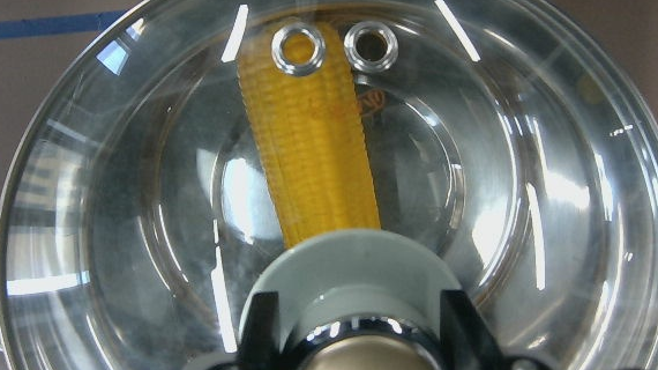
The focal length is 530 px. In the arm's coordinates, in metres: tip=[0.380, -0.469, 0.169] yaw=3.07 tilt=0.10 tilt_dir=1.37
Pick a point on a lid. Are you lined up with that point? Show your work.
Lid: pixel (322, 82)
Where the gripper would land: (359, 319)
Error right in the image: about -0.010 m
Error up in the image: about 0.062 m
Image right, in the arm's axes = (cos(yaw), sin(yaw)) = (cos(3.07), sin(3.07)) = (-0.997, 0.072)
Image up, in the arm's axes = (-sin(yaw), cos(yaw)) = (-0.072, -0.997)
Move = error right * image right + error up * image up = -0.010 * (-0.997, 0.072) + 0.062 * (-0.072, -0.997) = (0.006, -0.063) m
Target = tip + move = (0.380, -0.469) + (0.006, -0.063) = (0.386, -0.532) m
Length of the move = sqrt(0.006^2 + (-0.063)^2) = 0.063 m
Lined up (within 0.02 m)? 0.063 >= 0.02, so no
